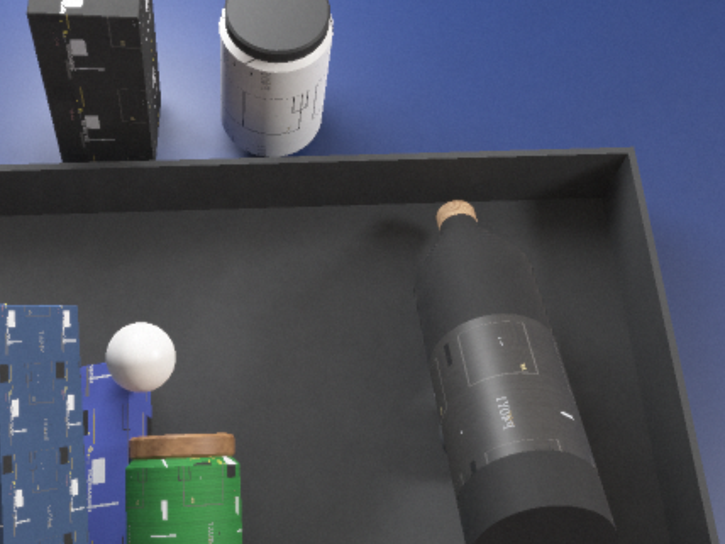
Which one is closer up, the spot at pixel (266, 507) or the bottle at pixel (509, 416)?
1) the spot at pixel (266, 507)
2) the bottle at pixel (509, 416)
2
What is the distance between the spot at pixel (414, 227) and the bottle at pixel (509, 416), measured point to point?
1) 27.2 cm
2) 8.5 cm
3) 15.2 cm
4) 4.8 cm
1
What depth does the camera see the spot at pixel (414, 227) at?
1) 406.6 cm
2) 157.2 cm
3) 97.7 cm
4) 252.8 cm
3
Could you estimate how far the spot at pixel (334, 421) is from the camera?
1) 90.1 cm
2) 29.1 cm
3) 16.6 cm
4) 51.2 cm
1
What is the depth value of the spot at pixel (246, 297)?
1) 93.6 cm
2) 177.8 cm
1
